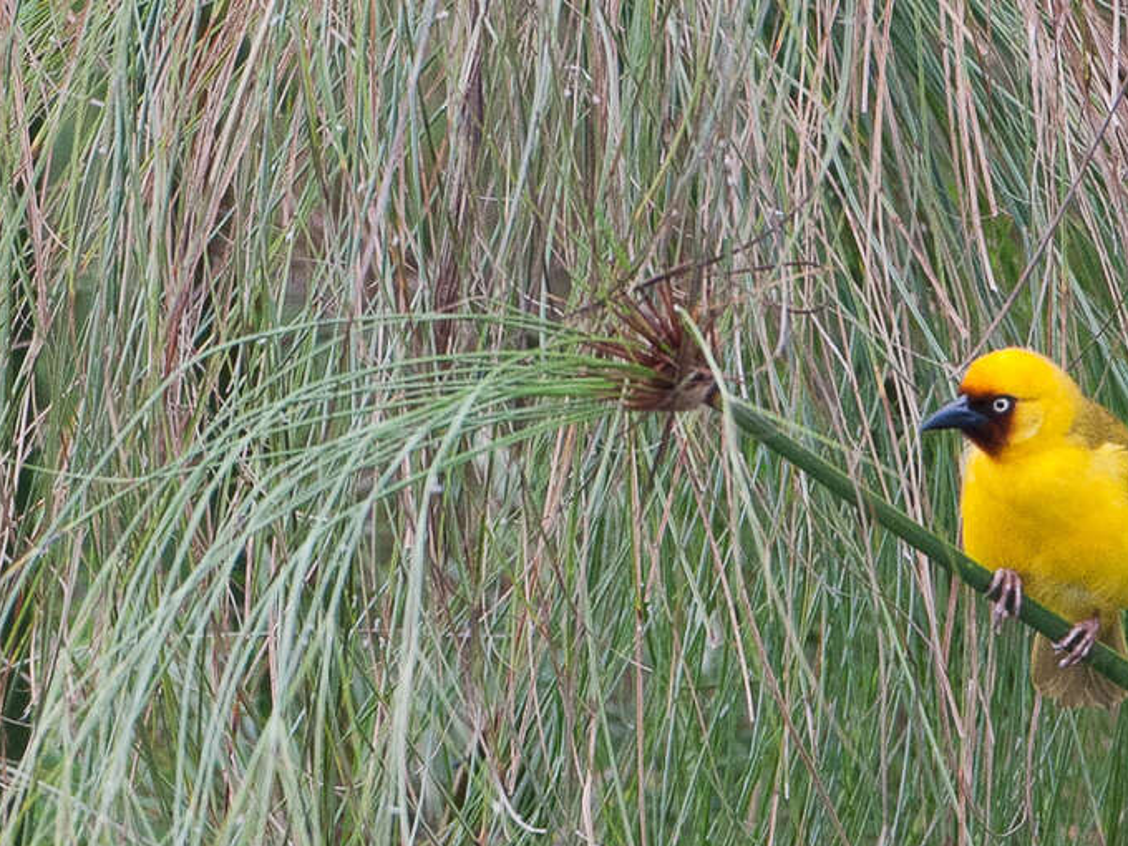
Q: What's the camera's distance to the yellow weaver bird at (1059, 513)?
A: 0.903 m
